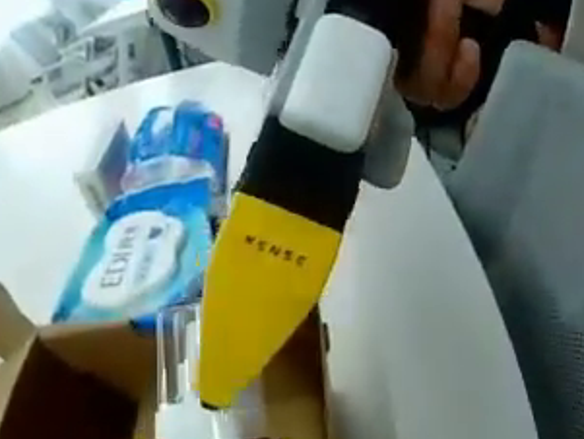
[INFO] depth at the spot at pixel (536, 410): 23.0 cm.
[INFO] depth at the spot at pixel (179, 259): 29.2 cm.
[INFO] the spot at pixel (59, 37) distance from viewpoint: 286.4 cm.
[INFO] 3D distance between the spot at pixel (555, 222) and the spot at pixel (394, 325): 14.1 cm.
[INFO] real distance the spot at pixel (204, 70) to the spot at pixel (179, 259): 53.5 cm.
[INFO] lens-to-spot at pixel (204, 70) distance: 72.3 cm.
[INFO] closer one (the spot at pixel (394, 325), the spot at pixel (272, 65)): The spot at pixel (272, 65).
